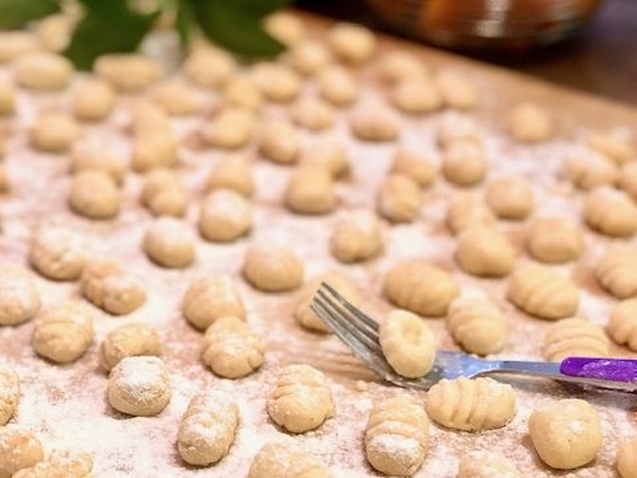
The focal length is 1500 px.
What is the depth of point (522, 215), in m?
0.60
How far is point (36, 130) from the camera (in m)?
0.63
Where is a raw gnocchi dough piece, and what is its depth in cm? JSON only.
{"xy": [471, 404], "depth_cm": 48.3}
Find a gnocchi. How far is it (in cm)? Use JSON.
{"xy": [300, 398], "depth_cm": 48.5}
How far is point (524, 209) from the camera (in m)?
0.60
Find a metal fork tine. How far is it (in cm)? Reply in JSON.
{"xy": [351, 320], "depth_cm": 51.8}
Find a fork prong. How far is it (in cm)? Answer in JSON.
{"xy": [351, 307], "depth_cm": 52.0}
